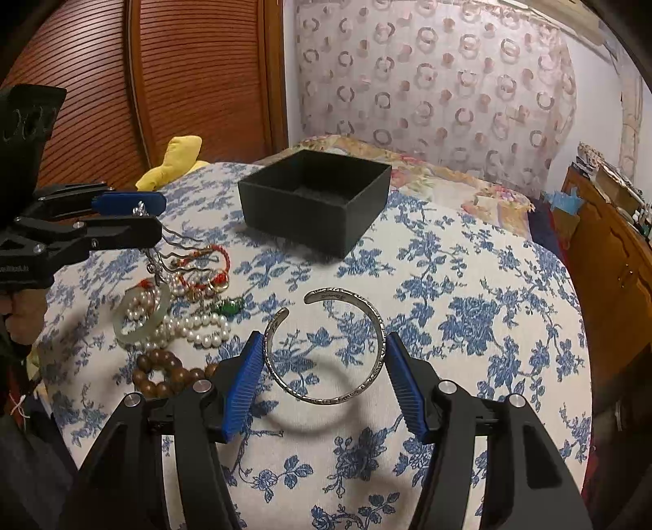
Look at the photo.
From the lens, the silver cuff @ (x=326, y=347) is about seventeen centimetres away.
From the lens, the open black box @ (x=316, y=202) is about twenty centimetres away.
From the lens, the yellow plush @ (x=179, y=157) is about fifty-six centimetres away.
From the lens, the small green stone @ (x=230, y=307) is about nineteen centimetres away.
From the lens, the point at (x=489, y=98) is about one hundred seventeen centimetres away.
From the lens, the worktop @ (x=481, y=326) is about eighteen centimetres away.
